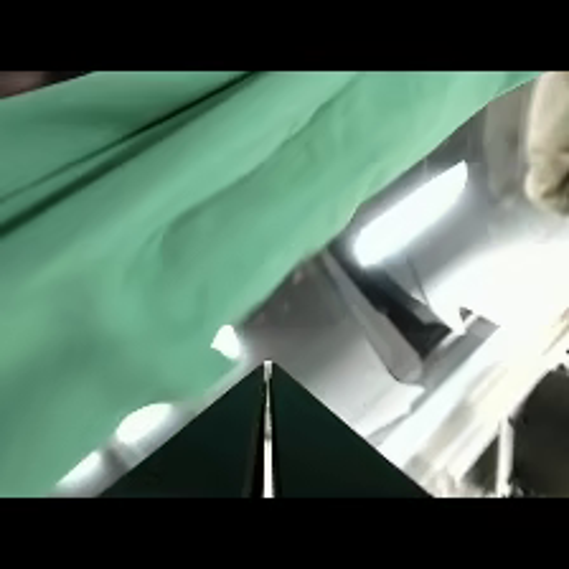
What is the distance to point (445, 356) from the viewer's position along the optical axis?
54.7 centimetres

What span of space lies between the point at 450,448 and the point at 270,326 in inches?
12.28

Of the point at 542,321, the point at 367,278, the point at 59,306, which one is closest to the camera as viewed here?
the point at 59,306

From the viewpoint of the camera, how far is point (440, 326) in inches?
20.55

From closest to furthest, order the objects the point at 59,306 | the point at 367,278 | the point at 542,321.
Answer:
the point at 59,306 < the point at 367,278 < the point at 542,321

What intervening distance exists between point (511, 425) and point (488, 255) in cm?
21.6

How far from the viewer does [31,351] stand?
26.1 cm

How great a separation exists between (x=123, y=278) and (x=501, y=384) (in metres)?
0.493

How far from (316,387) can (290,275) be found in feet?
0.337

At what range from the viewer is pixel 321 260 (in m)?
0.379

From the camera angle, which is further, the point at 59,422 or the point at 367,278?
the point at 367,278

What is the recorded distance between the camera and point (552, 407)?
0.642m

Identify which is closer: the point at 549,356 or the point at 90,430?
the point at 90,430

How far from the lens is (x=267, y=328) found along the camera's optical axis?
14.56 inches

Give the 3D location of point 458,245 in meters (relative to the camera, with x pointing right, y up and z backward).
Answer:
(0.155, 0.039, -0.491)

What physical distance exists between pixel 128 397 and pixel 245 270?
0.090 m

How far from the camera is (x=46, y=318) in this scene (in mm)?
260

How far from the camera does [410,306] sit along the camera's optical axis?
477mm

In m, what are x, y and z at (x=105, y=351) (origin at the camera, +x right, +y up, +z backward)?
(-0.075, -0.027, -0.287)

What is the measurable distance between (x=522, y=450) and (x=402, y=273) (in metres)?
0.342

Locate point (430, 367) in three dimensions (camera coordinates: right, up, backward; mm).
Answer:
(144, -64, -533)

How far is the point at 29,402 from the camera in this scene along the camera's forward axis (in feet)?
0.888

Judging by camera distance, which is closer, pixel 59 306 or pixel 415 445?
pixel 59 306
